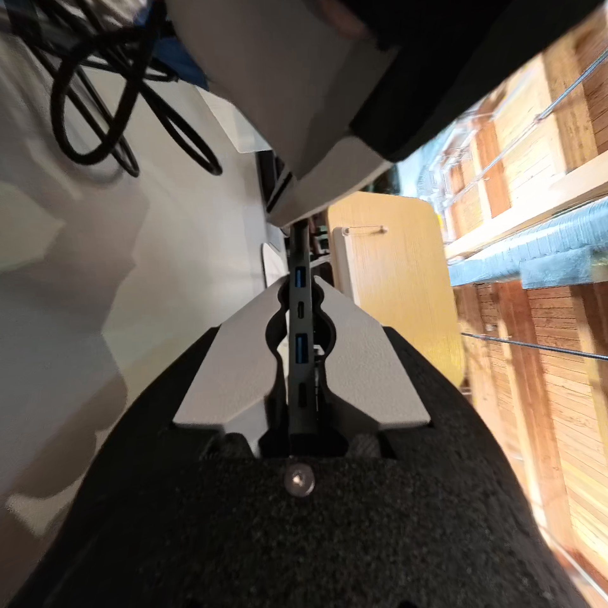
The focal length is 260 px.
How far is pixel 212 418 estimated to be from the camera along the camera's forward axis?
65mm

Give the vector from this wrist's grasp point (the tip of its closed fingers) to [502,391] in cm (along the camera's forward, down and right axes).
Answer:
(445.0, 159.5, 358.0)

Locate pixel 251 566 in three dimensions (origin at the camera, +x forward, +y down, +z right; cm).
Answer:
(4.0, 4.1, -0.8)

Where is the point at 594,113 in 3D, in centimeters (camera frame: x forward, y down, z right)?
(243.7, -182.0, 277.5)

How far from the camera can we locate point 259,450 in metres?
0.087

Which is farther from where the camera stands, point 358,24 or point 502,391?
point 502,391

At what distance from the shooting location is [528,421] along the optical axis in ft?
11.743

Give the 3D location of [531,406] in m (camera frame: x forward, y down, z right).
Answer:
(3.580, 1.438, 3.189)

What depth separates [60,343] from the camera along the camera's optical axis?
0.097m

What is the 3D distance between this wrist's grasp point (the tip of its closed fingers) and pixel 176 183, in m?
0.129

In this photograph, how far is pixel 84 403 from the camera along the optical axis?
10.2 cm

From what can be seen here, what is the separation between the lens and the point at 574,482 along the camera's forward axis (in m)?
3.330

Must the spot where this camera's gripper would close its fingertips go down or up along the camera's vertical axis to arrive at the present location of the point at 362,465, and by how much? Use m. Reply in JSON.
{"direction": "down", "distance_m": 0.048}

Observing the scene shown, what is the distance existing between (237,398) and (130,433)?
0.026 meters

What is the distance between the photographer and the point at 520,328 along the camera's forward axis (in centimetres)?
363.4

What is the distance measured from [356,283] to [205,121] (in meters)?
0.270

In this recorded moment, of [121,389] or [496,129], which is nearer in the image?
[121,389]

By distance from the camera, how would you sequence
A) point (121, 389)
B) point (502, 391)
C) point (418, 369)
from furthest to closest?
point (502, 391), point (121, 389), point (418, 369)

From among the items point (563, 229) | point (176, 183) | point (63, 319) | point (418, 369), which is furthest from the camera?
point (563, 229)

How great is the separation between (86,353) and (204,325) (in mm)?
97

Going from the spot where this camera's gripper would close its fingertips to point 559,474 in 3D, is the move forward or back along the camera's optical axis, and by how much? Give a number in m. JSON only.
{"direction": "forward", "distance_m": 3.345}

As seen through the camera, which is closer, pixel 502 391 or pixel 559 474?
pixel 559 474

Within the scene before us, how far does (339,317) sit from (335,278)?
281mm

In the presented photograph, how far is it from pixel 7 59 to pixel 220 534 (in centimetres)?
16.6

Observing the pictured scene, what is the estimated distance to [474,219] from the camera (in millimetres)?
4628

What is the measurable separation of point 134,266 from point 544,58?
13.929ft

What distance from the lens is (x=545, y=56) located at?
2.551m
